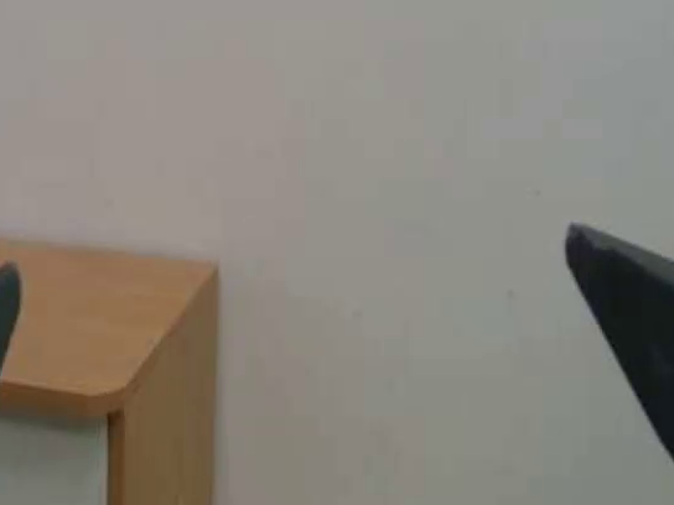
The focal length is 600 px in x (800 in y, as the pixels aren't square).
Does the spot at column 275, row 485 fall at a range of less than 40 centimeters from the camera? No.
Say the depth of the spot at column 506, row 464. A rough figure will do. Answer in a sentence. The spot at column 506, row 464 lies at roughly 83 centimeters from the camera.
In this picture, how far from the camera is the spot at column 433, row 128? A rough figure will do. Answer in a sentence. The z-distance from the camera to the spot at column 433, row 128 is 74 centimeters.
In this photo, does the spot at column 304, row 105 lie less than 40 centimeters from the point the shot was taken from? No.
Has the spot at column 457, row 51 got more than 50 centimeters of space between it and the camera? Yes.
